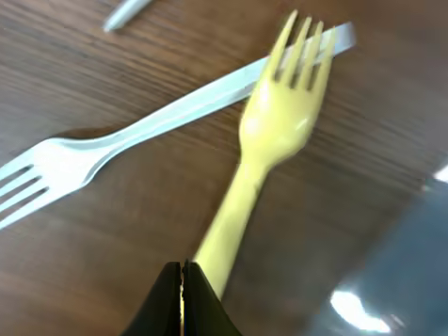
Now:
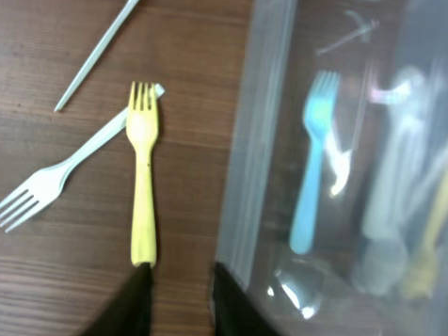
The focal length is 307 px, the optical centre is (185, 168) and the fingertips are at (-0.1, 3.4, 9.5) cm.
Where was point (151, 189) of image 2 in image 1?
[245, 225]
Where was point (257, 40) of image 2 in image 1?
out of view
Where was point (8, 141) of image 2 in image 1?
[6, 67]
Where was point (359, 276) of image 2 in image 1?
out of view
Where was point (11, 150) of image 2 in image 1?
[9, 85]
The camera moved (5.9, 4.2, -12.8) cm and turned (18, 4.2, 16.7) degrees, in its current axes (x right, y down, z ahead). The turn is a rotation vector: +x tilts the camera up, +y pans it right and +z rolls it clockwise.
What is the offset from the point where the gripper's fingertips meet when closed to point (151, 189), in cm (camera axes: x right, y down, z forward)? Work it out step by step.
Match in image 1: (245, 225)
Lens distortion: small
Corrected for the turn = (245, 225) rotated by (-18, -4.2, -16.7) degrees = (257, 312)
Parallax in y = 312 − 189 = 123 px
Pixels from centre = 312 − 168 = 144 px
Depth = (focal length × move down − pixels from centre × move ahead) / parallax = (307 × 4.2 − 144 × (-12.8)) / 123 = (1289.4 − (-1843.2)) / 123 = 3132.6 / 123 = 25.5 cm
Right of the camera = (x − centre x) × depth / focal length = (151 − 185) × 25.5 / 307 = -2.8 cm
Down from the camera = (y − centre y) × depth / focal length = (189 − 168) × 25.5 / 307 = 1.7 cm
From the fingertips = (right, down, depth) − fingertips = (-2.8, 1.7, 25.5) − (-0.1, 3.4, 9.5) = (-2.7, -1.7, 16.0) cm
Is that point where the fingertips would close? no
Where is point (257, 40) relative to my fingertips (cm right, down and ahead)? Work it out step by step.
Match in image 1: out of view, so can't triangulate
Estimated depth ≈ 25.7 cm
Right of the camera = (x − centre x) × depth / focal length = (257 − 185) × 25.7 / 307 = 6.0 cm
Down from the camera = (y − centre y) × depth / focal length = (40 − 168) × 25.7 / 307 = -10.7 cm
From the fingertips = (right, down, depth) − fingertips = (6.0, -10.7, 25.7) − (-0.1, 3.4, 9.5) = (6.1, -14.1, 16.2) cm
Is that point where the fingertips would close? no
